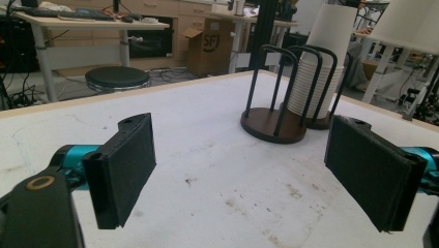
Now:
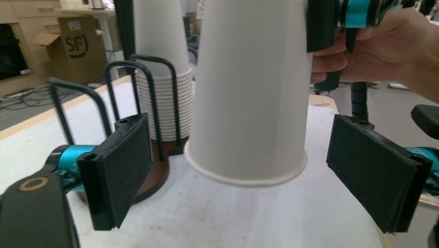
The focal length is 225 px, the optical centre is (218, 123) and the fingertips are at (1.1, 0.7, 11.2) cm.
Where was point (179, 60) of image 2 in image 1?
[341, 56]
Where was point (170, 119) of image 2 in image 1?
[316, 100]
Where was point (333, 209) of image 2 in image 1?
out of view
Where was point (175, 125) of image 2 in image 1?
[317, 106]
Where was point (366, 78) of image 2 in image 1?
out of view
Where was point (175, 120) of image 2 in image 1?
[319, 102]
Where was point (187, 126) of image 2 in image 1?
[325, 110]
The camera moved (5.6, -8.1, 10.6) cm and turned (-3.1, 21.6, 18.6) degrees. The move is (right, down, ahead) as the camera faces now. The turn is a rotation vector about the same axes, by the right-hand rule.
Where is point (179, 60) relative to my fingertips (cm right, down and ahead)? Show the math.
In image 1: (341, 56)
Lens distortion: small
Without the rotation = (341, 56) rotated by (3.1, -21.6, -18.6) degrees = (222, 30)
Parallax in x = 222 - 179 = 43 px
Pixels from centre = 222 - 218 = 4 px
Depth = (focal length * move right - pixels from centre * move ahead) / parallax = (225 * 5.6 - 4 * 10.6) / 43 = (1260 - 42.4) / 43 = 1217.6 / 43 = 28.3 cm
Right of the camera = (x - centre x) * depth / focal length = (179 - 218) * 28.3 / 225 = -4.9 cm
Down from the camera = (y - centre y) * depth / focal length = (60 - 123) * 28.3 / 225 = -7.9 cm
From the fingertips = (right, down, depth) - fingertips = (-4.9, -7.9, 28.3) - (1.1, 0.7, 11.2) = (-6.0, -8.6, 17.1) cm
Between the fingers? no
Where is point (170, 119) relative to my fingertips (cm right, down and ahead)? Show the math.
In image 1: (316, 100)
Lens distortion: small
Without the rotation = (316, 100) rotated by (3.1, -21.6, -18.6) degrees = (214, 75)
Parallax in x = 214 - 170 = 44 px
Pixels from centre = 214 - 218 = -4 px
Depth = (focal length * move right - pixels from centre * move ahead) / parallax = (225 * 5.6 - (-4) * 10.6) / 44 = (1260 - (-42.4)) / 44 = 1302.4 / 44 = 29.6 cm
Right of the camera = (x - centre x) * depth / focal length = (170 - 218) * 29.6 / 225 = -6.3 cm
Down from the camera = (y - centre y) * depth / focal length = (119 - 123) * 29.6 / 225 = -0.5 cm
From the fingertips = (right, down, depth) - fingertips = (-6.3, -0.5, 29.6) - (1.1, 0.7, 11.2) = (-7.4, -1.2, 18.4) cm
Between the fingers? no
